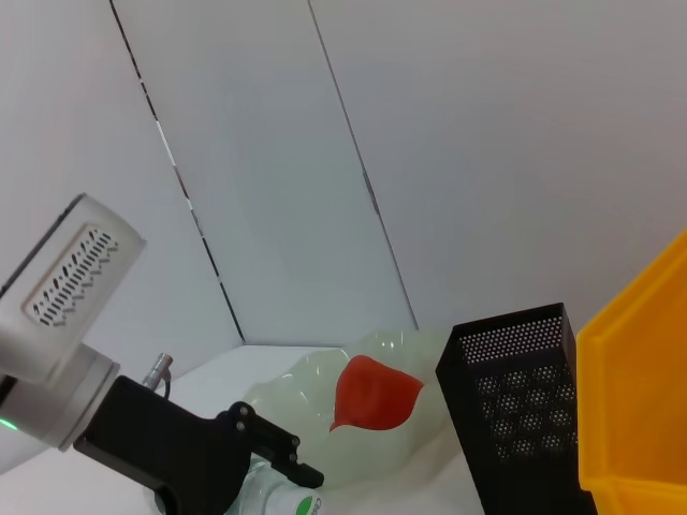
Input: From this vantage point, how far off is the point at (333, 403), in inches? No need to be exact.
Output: 24in
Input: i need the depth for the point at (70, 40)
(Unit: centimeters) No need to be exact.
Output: 89cm
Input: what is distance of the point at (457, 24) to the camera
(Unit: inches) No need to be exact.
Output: 21in
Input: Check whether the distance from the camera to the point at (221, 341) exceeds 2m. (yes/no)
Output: No
